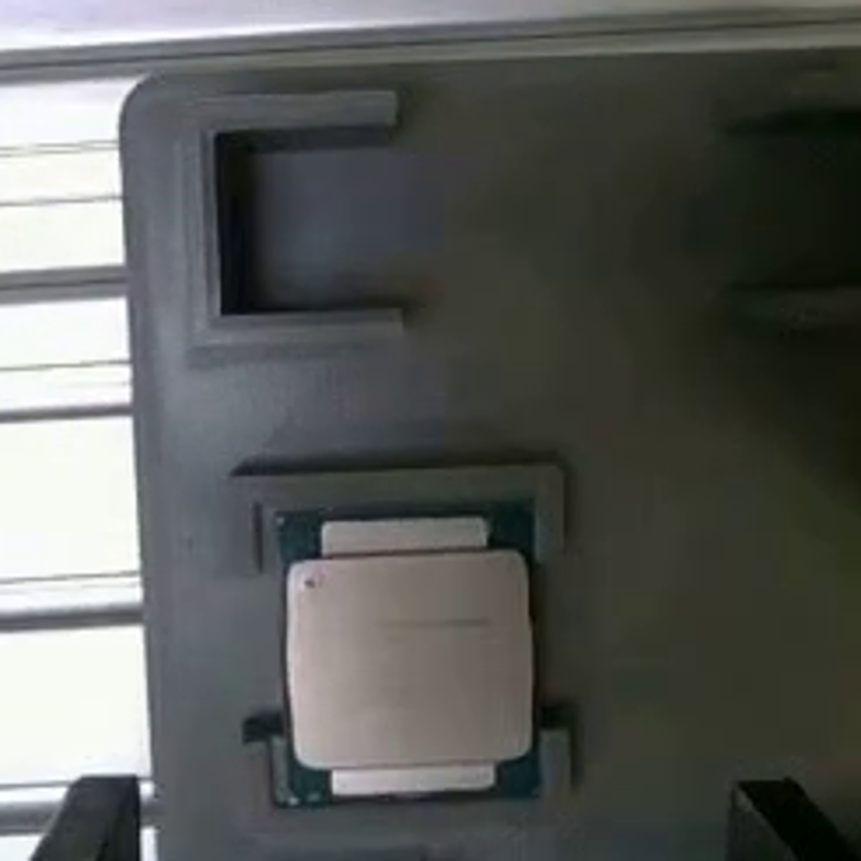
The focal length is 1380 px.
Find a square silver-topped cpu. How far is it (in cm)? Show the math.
Location: (407, 645)
Edge pixels: (290, 668), (531, 654)
Apparent span = sqrt((531 - 290)^2 + (668 - 654)^2) = 241 px
Actual span: about 4.1 cm
Distance = focal length * actual span / apparent span = 1380 * 4.1 / 241 = 23.5 cm
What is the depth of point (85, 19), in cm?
24.4
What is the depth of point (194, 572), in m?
0.245
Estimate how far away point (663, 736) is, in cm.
25.0
